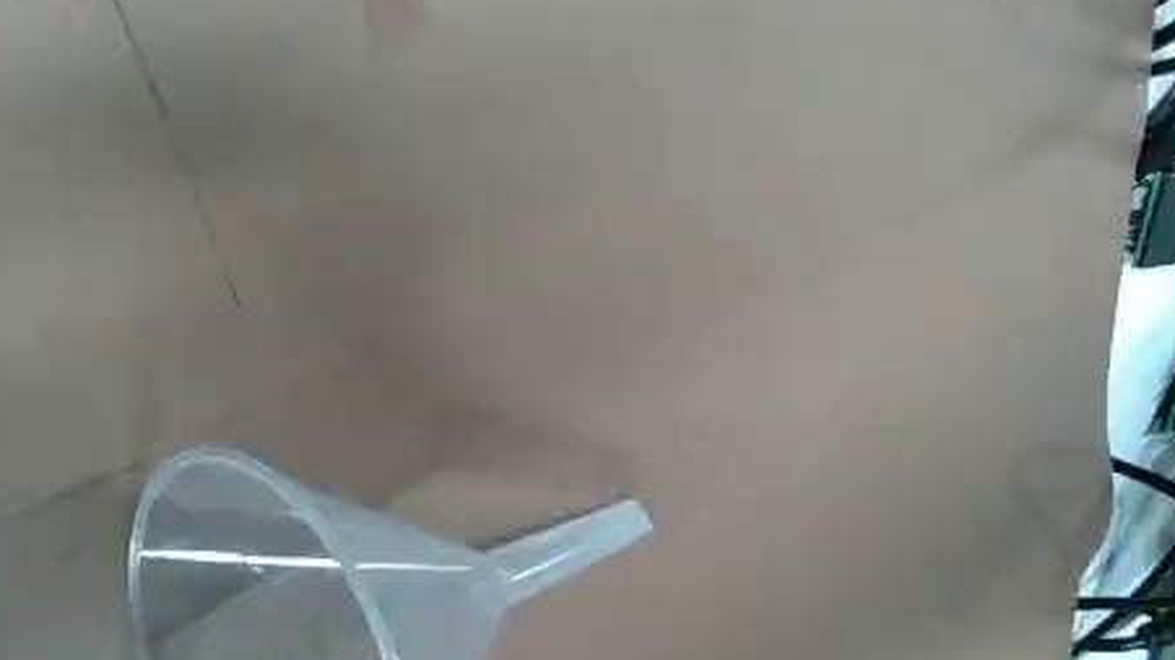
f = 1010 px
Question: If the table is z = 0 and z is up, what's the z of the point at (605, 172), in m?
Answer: 0.000 metres

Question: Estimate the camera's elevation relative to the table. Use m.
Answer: 0.193 metres

